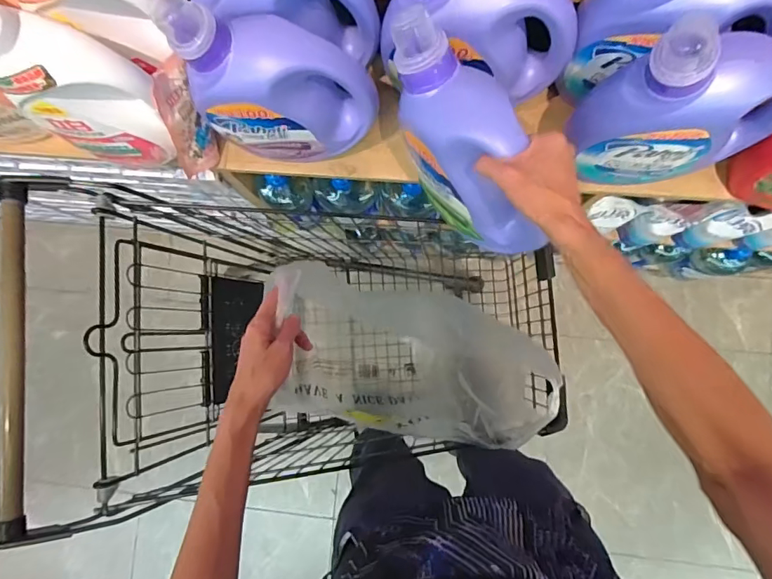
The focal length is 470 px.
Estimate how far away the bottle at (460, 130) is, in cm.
52.2
